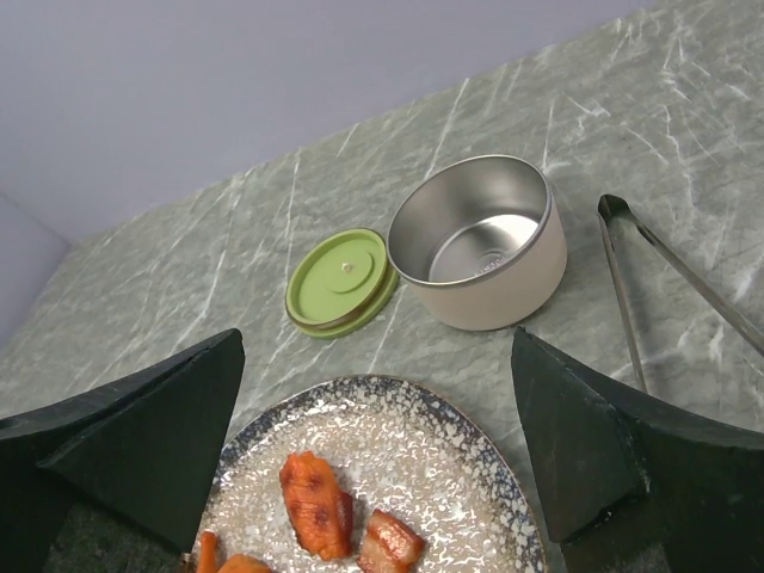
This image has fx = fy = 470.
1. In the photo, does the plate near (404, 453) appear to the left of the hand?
No
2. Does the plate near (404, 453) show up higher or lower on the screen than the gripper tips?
Lower
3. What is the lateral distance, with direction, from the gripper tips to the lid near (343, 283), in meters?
0.04m to the left
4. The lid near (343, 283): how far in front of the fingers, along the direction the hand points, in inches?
Roughly 7in
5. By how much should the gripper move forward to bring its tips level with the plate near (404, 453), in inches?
Roughly 1in
